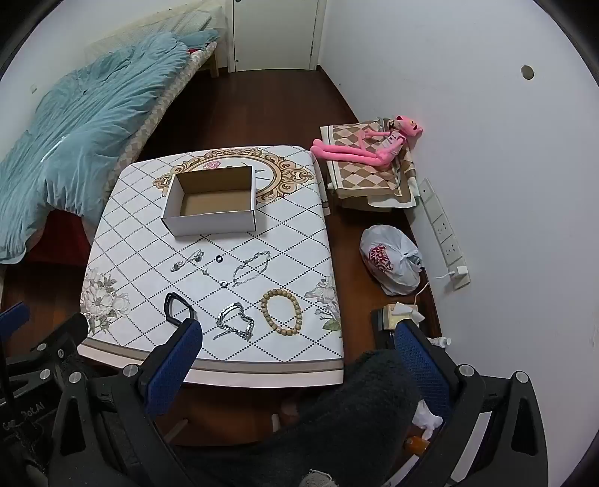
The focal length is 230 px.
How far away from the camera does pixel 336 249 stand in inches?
37.82

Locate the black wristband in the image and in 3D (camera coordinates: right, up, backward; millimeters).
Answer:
[176,307], at (-224, -97, -378)

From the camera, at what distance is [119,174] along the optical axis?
543mm

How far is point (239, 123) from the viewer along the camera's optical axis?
133.1cm

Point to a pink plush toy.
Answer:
(378, 160)

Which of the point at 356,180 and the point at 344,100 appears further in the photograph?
the point at 344,100

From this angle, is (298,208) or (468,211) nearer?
(298,208)

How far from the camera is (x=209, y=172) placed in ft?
1.450

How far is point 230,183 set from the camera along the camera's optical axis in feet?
1.578

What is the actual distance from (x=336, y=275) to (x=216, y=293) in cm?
59.3

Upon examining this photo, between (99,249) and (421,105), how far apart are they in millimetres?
1185

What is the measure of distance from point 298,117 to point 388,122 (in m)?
0.723

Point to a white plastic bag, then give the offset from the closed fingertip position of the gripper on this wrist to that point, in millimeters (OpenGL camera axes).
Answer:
(393, 258), offset (333, 24, -632)

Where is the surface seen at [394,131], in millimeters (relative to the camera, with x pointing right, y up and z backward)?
(407, 521, -818)

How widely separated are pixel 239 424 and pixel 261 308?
0.567 meters

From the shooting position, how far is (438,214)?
0.750 meters

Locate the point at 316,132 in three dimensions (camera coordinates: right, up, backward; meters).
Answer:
(0.119, 0.791, -1.339)

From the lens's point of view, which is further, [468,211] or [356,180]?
[356,180]

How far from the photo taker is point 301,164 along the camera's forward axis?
55.7 centimetres

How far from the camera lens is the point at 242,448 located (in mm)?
298

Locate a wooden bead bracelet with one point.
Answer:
(281,311)
